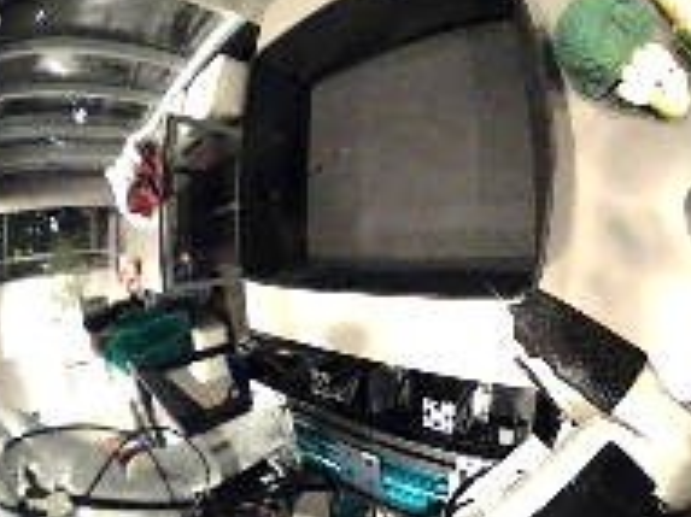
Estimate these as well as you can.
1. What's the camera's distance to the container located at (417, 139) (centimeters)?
Around 36.6 centimeters.
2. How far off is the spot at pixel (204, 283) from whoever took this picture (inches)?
Around 58.7 inches.
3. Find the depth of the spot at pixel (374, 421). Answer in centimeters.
Around 41.3 centimeters.
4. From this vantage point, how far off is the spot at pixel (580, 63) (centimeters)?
Around 17.1 centimeters.
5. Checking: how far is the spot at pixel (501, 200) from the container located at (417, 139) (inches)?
Around 5.9 inches.
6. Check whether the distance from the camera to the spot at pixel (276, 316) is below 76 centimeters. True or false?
True.
